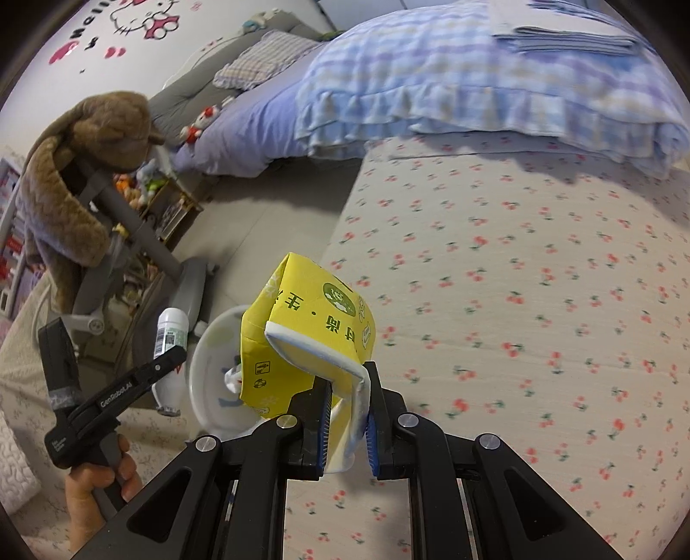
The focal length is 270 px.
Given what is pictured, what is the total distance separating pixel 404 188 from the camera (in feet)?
1.01

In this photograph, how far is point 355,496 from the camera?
7.26 inches

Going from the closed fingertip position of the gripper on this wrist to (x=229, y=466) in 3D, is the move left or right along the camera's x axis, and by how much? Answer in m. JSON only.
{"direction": "left", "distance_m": 0.034}

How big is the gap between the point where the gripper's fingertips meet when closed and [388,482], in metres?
0.13

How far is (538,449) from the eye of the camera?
0.463 ft

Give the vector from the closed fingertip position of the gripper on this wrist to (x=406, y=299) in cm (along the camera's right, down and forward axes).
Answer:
(5.5, -4.0, 11.7)

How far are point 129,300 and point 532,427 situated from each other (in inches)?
73.20

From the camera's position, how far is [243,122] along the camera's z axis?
685mm

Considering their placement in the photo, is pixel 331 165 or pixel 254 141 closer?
pixel 254 141

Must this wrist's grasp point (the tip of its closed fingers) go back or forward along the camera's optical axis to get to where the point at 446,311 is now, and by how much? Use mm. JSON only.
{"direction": "forward", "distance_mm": 95}

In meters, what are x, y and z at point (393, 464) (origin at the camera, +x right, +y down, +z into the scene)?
(0.012, 0.043, 0.060)

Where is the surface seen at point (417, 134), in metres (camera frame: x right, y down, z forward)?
(0.103, -0.249, 0.325)

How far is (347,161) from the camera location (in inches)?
34.50

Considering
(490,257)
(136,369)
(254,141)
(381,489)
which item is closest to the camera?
(136,369)

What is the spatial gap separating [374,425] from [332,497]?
0.590ft

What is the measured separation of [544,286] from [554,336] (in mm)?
47

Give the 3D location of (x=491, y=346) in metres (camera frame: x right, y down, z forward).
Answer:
(0.118, 0.036, 0.194)

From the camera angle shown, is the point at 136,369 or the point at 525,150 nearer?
the point at 136,369

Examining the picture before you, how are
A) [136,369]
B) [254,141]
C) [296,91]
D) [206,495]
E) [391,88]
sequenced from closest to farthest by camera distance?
1. [206,495]
2. [136,369]
3. [391,88]
4. [296,91]
5. [254,141]

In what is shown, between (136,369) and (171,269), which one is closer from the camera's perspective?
(136,369)

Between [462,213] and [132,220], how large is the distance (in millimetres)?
997

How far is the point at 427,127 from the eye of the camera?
0.974 feet

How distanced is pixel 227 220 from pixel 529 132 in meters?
1.28

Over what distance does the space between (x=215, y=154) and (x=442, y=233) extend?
1.12m

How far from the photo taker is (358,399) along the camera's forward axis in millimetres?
87

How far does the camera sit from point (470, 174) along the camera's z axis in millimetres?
273

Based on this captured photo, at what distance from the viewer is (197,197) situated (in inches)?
58.68
